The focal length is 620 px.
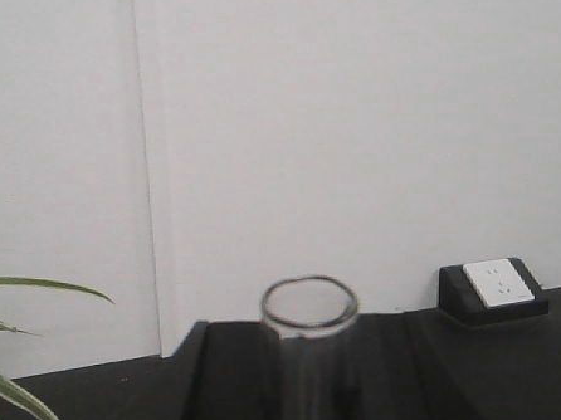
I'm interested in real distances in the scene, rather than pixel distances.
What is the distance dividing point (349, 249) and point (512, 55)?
38.8 cm

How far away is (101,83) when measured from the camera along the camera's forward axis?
76.5cm

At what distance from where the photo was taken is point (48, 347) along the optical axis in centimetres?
81.4

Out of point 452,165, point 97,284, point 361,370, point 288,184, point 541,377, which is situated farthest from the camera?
point 452,165

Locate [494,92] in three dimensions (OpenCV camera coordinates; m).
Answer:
(0.328, -0.180, 0.943)

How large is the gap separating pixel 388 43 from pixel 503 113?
9.01 inches

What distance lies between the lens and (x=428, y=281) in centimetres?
97.8

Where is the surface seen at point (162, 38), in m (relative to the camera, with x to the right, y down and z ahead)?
(-0.145, -0.213, 0.777)

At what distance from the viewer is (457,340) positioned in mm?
871

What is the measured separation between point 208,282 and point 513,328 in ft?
1.47

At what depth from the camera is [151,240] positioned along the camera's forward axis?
0.82 metres

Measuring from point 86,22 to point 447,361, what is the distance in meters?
0.62

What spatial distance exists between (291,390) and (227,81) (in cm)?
74.8

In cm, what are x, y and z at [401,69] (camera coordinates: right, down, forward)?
(17.5, -20.2, 88.8)

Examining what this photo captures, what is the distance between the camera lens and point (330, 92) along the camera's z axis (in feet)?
2.82

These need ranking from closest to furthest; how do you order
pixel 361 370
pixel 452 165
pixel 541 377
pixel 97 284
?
pixel 361 370
pixel 541 377
pixel 97 284
pixel 452 165

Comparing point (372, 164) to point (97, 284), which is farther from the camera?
point (372, 164)

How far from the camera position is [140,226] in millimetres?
817

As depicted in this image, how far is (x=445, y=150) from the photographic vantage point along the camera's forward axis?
93.8 centimetres

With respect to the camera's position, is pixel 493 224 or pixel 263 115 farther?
pixel 493 224

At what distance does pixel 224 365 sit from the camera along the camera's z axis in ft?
0.32

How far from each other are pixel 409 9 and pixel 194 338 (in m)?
0.85

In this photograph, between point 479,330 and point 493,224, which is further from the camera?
point 493,224
